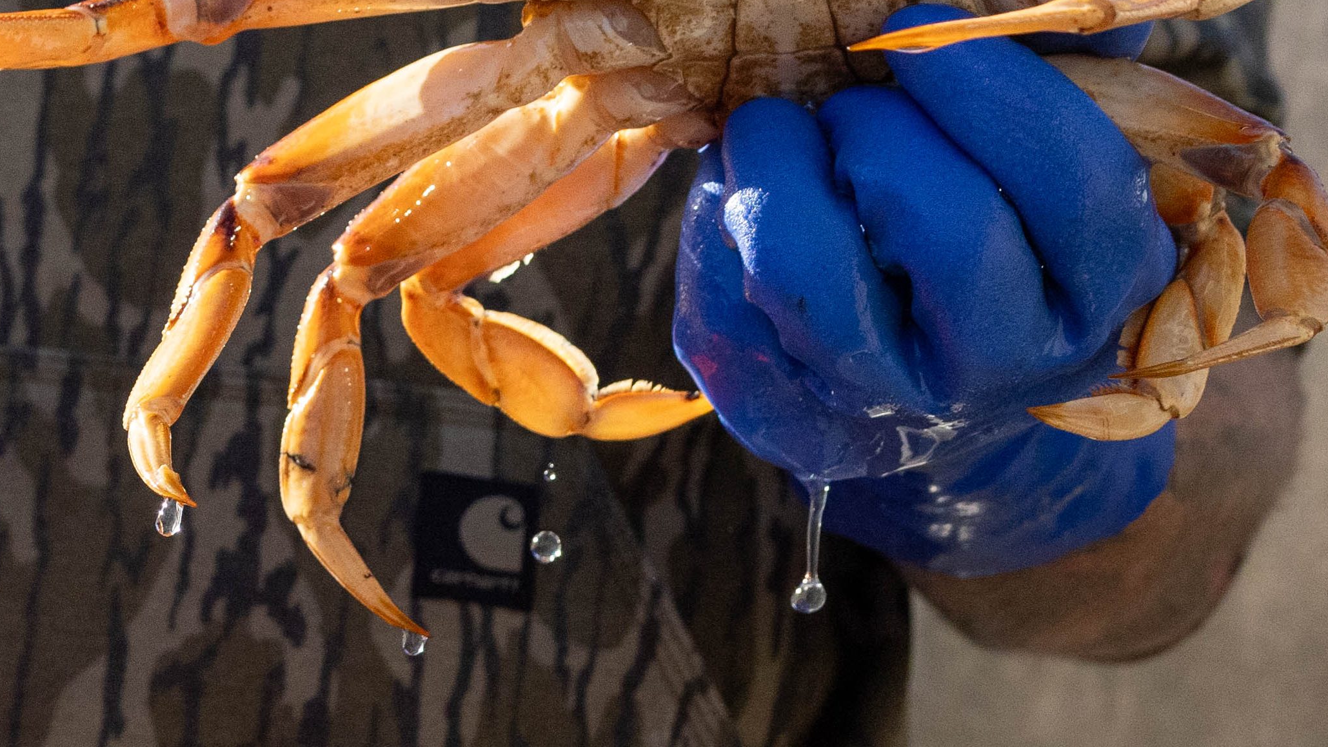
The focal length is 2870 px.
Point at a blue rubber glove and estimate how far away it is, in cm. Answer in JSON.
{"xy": [931, 302], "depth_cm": 62.5}
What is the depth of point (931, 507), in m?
0.73
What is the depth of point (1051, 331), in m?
0.64
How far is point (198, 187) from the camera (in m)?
0.75
